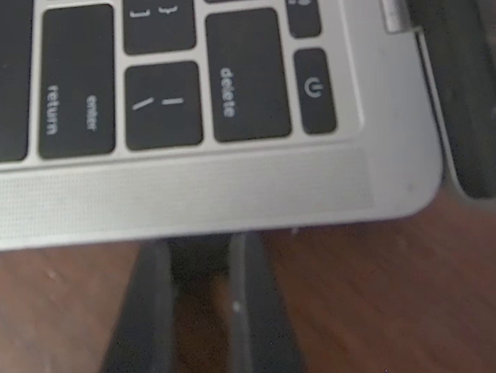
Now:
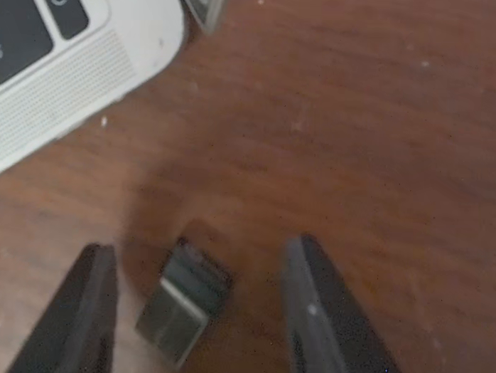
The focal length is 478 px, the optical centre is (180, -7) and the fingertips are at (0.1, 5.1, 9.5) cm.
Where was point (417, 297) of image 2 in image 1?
out of view
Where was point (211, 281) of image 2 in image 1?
out of view
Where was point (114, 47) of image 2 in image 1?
[357, 167]
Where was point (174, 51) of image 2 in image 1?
[422, 204]
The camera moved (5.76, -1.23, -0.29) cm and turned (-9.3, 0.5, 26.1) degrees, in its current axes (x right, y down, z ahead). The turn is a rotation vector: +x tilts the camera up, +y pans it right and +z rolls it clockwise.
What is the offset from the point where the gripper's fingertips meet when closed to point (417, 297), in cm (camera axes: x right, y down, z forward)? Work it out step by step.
Match in image 1: out of view, so can't triangulate
Depth ≈ 9.3 cm
Right of the camera ≈ 4.6 cm
Down from the camera ≈ 5.5 cm
Offset = (right, down, depth) - fingertips = (4.6, 5.5, 9.3) - (0.1, 5.1, 9.5) = (4.5, 0.4, -0.2) cm
Between the fingers? maybe
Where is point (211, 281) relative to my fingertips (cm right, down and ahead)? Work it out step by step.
Match in image 1: out of view, so can't triangulate
Depth ≈ 9.9 cm
Right of the camera ≈ 0.6 cm
Down from the camera ≈ 5.6 cm
Offset = (right, down, depth) - fingertips = (0.6, 5.6, 9.9) - (0.1, 5.1, 9.5) = (0.5, 0.5, 0.4) cm
Between the fingers? yes
